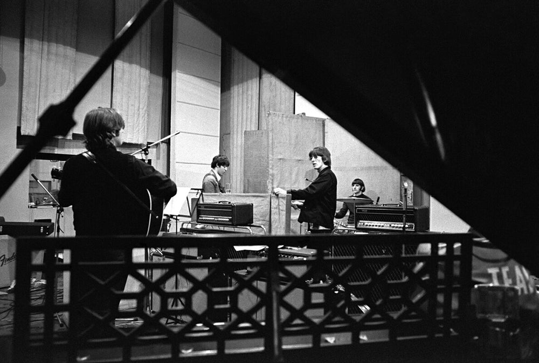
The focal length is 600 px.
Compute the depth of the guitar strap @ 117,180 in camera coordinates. about 395.9 cm
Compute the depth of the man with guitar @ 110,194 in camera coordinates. about 400.7 cm
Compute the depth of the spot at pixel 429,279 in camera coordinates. about 282.9 cm
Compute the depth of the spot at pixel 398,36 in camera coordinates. about 287.3 cm
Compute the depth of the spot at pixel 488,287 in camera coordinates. about 282.7 cm
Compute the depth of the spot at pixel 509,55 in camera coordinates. about 284.3 cm
